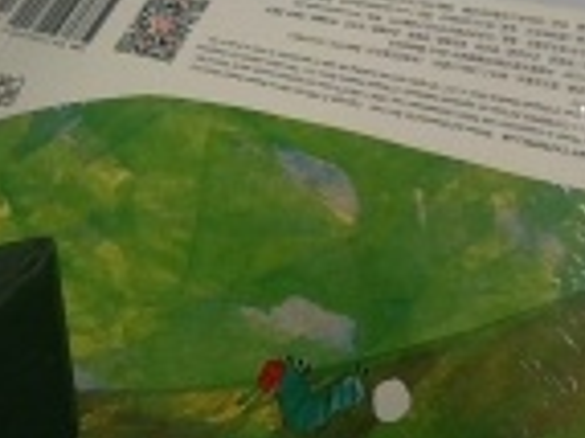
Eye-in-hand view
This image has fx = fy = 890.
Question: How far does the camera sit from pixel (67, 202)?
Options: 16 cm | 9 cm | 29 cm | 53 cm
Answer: 16 cm

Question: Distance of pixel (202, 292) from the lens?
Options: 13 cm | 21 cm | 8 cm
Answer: 13 cm

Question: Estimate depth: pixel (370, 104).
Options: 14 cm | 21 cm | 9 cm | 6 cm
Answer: 14 cm

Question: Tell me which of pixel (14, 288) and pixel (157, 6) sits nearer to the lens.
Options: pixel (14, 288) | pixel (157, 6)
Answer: pixel (14, 288)

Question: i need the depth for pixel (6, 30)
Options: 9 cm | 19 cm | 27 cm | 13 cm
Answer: 19 cm

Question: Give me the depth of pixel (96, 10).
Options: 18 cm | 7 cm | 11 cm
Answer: 18 cm

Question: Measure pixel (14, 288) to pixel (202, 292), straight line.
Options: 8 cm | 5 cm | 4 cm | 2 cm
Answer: 5 cm

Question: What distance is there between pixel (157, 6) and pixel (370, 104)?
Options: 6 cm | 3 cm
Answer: 6 cm

